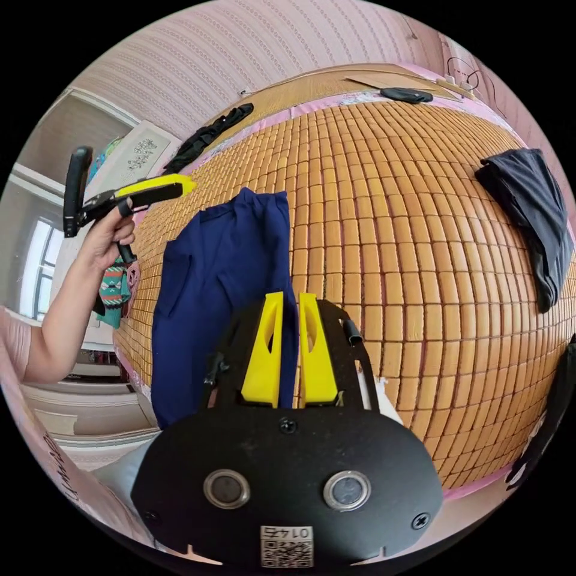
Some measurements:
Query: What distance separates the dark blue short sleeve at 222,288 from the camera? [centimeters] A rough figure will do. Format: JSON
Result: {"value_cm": 28}
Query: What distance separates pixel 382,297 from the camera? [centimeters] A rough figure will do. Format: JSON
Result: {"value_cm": 17}
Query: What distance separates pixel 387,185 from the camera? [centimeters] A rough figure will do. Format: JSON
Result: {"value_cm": 19}
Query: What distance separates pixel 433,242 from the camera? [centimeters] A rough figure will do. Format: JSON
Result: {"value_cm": 16}
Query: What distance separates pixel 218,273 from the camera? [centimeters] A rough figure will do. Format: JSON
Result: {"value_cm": 29}
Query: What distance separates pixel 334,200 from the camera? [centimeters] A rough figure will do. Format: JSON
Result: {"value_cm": 22}
